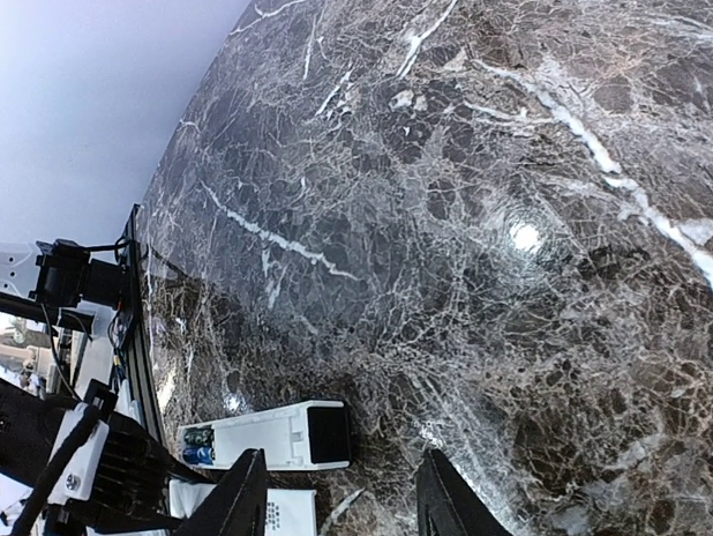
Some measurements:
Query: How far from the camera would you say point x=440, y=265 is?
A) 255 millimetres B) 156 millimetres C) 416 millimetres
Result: B) 156 millimetres
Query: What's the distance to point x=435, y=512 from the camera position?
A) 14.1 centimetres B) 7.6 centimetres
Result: B) 7.6 centimetres
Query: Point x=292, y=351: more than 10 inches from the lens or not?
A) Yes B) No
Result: B) No
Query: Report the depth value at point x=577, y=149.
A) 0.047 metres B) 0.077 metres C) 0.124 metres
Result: C) 0.124 metres
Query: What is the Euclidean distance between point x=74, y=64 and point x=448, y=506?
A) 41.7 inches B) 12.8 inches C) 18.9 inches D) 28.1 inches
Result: D) 28.1 inches
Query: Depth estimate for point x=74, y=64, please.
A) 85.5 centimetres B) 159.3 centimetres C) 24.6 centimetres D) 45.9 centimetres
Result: D) 45.9 centimetres
